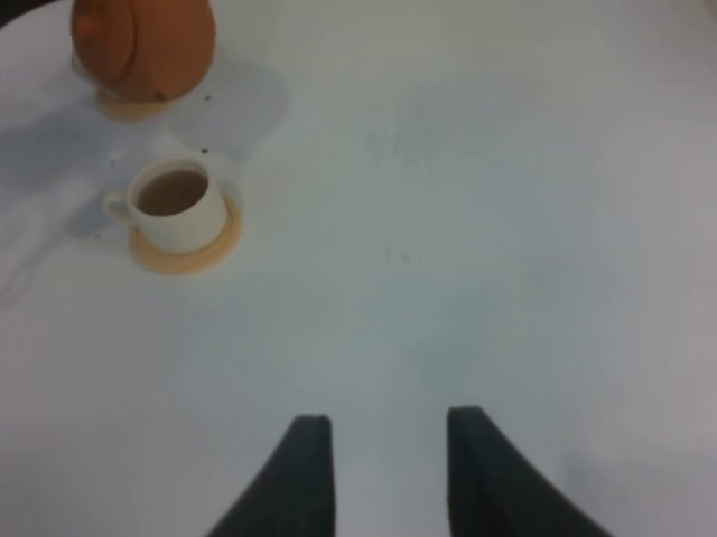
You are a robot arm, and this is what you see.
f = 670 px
- is a 7 cm opening between the fingers too small for the filled cup?
= No
- I need the image direction: is the filled cup up or down from the teapot in this shot?
= down
- Right or left? Which way must the filled cup be moved for it to appear horizontally centred in the photo?
= right
- Determine whether the teapot must move left or right to become horizontally centred in the image.
= right
